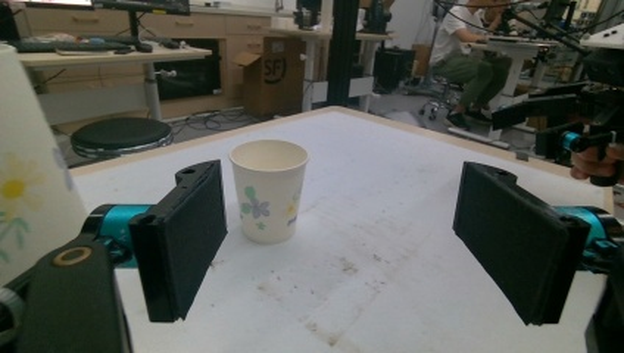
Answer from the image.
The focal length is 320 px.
- shallower of the surface at (383, 88) and the surface at (521, 166): the surface at (521, 166)
- camera depth of the surface at (464, 272): 11 inches
- camera distance difference the surface at (62, 84) vs the surface at (324, 277): 56 inches
- lens-to-surface at (96, 168) distance: 16 inches
- depth reading for the surface at (434, 56): 120 inches
- est. distance the surface at (324, 277) to the surface at (434, 56): 129 inches
